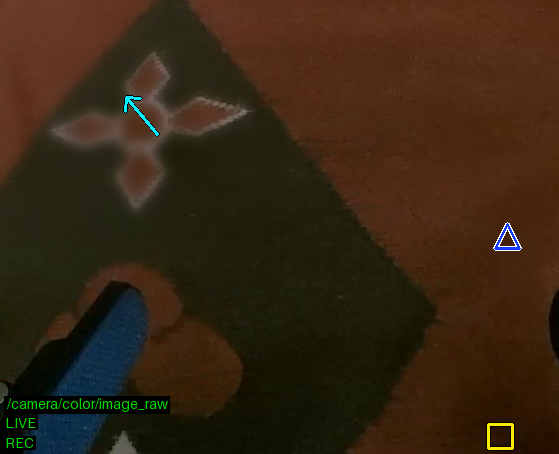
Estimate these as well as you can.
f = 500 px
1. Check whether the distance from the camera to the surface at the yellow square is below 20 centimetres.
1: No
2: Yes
2
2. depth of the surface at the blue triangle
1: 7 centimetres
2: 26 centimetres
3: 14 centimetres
3
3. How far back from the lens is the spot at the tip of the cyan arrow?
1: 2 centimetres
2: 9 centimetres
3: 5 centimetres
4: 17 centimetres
4
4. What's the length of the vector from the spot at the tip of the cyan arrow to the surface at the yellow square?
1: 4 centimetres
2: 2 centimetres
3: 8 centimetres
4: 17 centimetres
4
